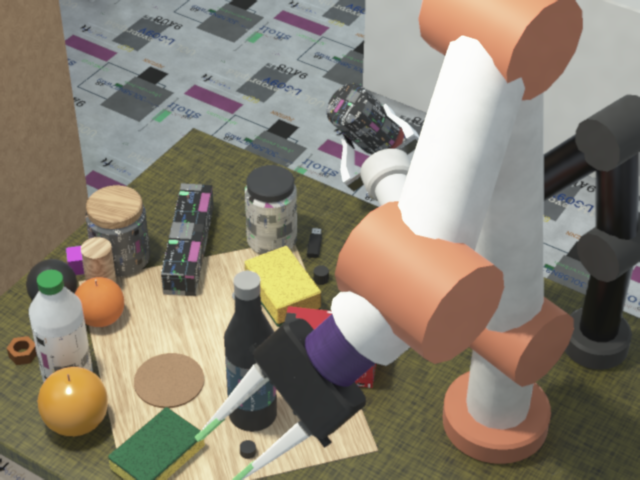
Between the jar near (271, 209) and the bottle near (241, 360), the one that lies farther from the camera is the jar.
In this image, the depth of the cylinder near (98, 259) is roughly 5.8 feet.
From the lens, the coaster near (169, 380) is about 5.6 feet away.
From the lens, pixel (563, 279) is about 9.1 feet away.
The real-world distance between the cylinder near (98, 259) and the coaster near (169, 380) is approximately 0.6 feet.
Behind pixel (283, 180), at a greater camera distance, sits pixel (408, 17), by 4.0 feet.
